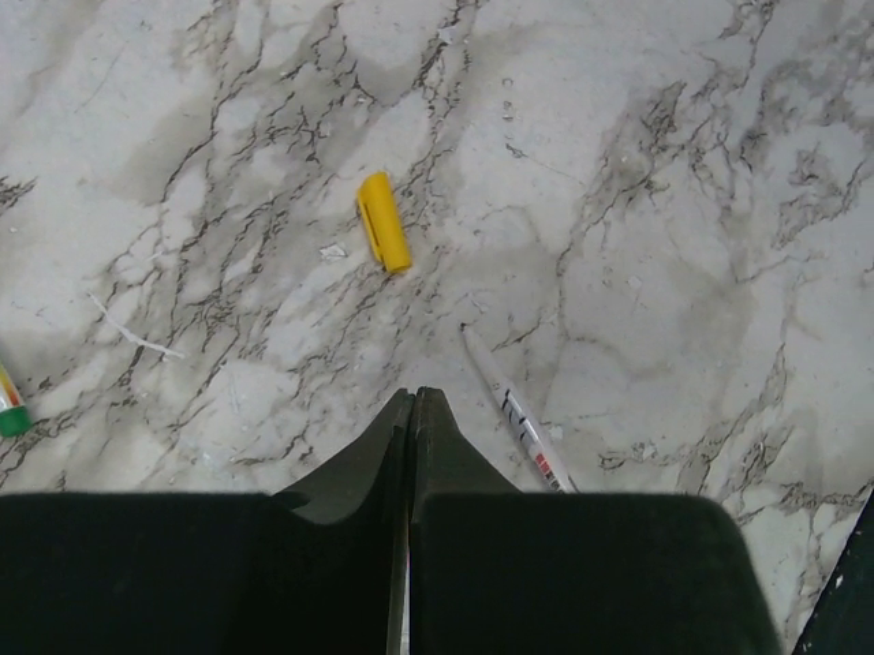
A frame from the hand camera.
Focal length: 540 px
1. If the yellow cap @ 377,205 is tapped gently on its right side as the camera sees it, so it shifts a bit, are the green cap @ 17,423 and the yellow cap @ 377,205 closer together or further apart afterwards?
Closer together
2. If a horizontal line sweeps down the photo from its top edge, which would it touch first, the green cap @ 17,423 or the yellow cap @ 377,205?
The yellow cap
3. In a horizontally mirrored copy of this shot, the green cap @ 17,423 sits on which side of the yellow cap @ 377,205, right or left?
Right
